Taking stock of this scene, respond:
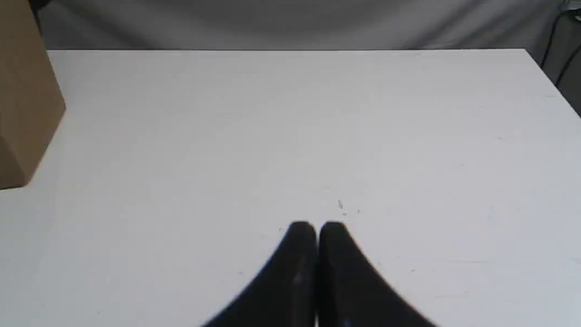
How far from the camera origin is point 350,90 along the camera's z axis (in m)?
0.587

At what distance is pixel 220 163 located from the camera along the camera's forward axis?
1.566 ft

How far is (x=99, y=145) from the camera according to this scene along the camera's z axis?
0.511 m

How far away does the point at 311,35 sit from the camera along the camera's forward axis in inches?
51.81

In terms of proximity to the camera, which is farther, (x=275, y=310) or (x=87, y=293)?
(x=87, y=293)

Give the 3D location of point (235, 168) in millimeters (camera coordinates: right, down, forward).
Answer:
(-52, 5, 470)

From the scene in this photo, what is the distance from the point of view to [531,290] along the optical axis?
0.341 meters

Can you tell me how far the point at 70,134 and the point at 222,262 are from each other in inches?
10.19

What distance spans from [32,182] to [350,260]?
1.462 feet

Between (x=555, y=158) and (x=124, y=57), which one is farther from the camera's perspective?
(x=124, y=57)

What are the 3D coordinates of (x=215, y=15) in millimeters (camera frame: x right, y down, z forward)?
(-193, -382, 1278)

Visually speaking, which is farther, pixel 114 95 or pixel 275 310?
pixel 114 95

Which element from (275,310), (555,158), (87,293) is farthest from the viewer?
(555,158)

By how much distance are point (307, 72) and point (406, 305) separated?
1.867ft

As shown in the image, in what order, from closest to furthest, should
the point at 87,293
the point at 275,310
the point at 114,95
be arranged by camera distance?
the point at 275,310
the point at 87,293
the point at 114,95

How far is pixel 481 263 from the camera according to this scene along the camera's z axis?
363 millimetres

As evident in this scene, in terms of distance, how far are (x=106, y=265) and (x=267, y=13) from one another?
101.0cm

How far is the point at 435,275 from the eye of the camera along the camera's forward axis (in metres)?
0.356

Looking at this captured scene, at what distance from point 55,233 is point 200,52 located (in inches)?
14.12

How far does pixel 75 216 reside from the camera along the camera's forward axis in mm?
428

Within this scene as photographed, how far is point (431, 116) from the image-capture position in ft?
1.732

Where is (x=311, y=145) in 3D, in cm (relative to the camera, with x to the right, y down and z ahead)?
(2.1, -1.8, 49.6)

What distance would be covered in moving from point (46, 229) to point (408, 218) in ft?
0.953
